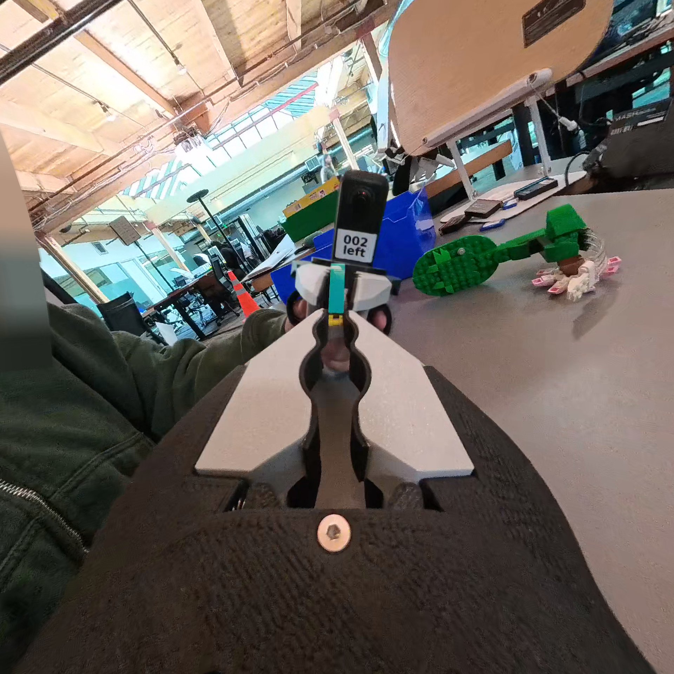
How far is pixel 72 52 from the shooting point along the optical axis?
3.149m

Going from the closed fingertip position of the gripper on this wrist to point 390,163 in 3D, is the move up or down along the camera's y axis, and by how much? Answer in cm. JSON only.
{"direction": "up", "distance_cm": 94.6}

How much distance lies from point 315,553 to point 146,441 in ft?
1.081

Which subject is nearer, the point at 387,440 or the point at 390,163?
the point at 387,440

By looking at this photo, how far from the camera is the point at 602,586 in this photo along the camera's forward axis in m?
0.109

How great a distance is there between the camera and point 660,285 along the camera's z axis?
0.212 meters

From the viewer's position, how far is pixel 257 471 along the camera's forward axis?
0.211 ft

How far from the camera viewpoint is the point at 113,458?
248 mm

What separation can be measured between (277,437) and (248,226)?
1873 millimetres

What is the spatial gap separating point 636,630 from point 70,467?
32.2cm

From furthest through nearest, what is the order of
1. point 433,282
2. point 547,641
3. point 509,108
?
point 509,108 → point 433,282 → point 547,641

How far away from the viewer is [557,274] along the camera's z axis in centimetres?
26.7

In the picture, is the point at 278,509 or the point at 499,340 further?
the point at 499,340

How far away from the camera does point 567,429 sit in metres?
0.161

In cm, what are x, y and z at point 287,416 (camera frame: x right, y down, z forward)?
(-1.3, 2.2, 7.7)

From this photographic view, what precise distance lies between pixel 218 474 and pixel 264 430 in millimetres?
14

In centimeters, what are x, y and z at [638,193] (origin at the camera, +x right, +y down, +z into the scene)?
(36.2, -17.2, 34.0)

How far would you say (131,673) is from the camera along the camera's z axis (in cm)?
3.7

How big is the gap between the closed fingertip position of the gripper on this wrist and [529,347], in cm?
17.0

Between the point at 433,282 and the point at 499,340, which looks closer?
the point at 499,340

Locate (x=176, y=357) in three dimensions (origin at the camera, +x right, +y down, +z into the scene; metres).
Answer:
(-0.211, 0.027, 0.372)

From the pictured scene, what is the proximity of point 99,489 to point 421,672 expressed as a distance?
27.6 cm

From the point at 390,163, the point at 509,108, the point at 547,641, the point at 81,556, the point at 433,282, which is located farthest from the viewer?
the point at 390,163

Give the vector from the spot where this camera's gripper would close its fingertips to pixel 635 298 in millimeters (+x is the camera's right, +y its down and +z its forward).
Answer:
(225, -15, 59)

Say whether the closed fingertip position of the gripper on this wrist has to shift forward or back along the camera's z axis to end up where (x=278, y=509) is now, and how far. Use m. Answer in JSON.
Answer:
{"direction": "back", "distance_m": 0.099}

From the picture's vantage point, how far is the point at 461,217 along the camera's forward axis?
0.556 meters

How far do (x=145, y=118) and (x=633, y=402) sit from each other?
709.4 centimetres
